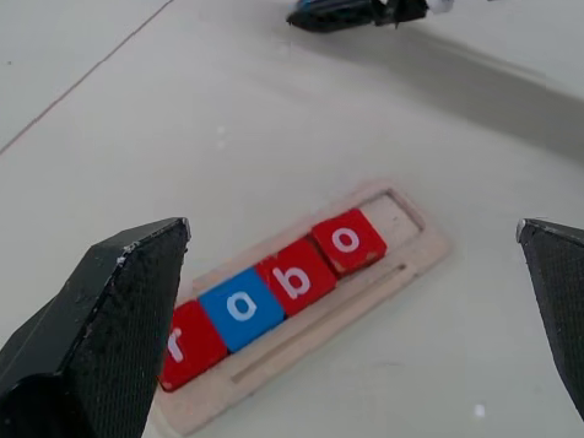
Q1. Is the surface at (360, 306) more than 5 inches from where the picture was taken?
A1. yes

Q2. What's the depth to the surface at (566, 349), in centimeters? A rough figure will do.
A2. Estimated at 8 centimeters.

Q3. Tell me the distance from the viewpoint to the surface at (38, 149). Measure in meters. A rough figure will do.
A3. About 0.26 meters from the camera.

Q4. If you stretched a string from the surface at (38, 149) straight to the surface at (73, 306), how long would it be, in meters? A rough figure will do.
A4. It's about 0.23 meters.

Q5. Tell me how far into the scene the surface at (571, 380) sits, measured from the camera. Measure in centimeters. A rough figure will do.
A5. Approximately 8 centimeters.

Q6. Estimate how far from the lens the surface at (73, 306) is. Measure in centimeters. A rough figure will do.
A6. Close to 7 centimeters.

